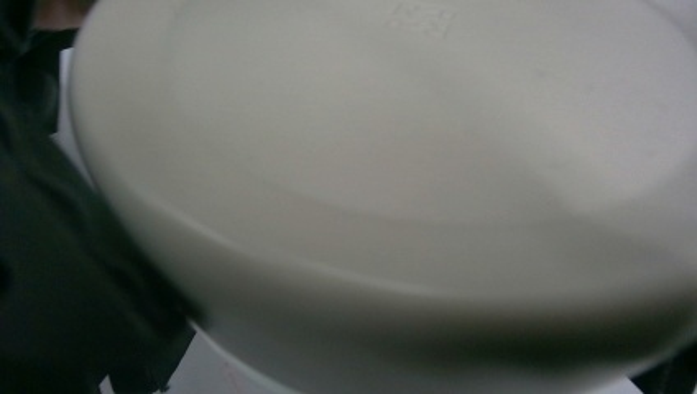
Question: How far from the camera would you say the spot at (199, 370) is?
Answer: around 16.9cm

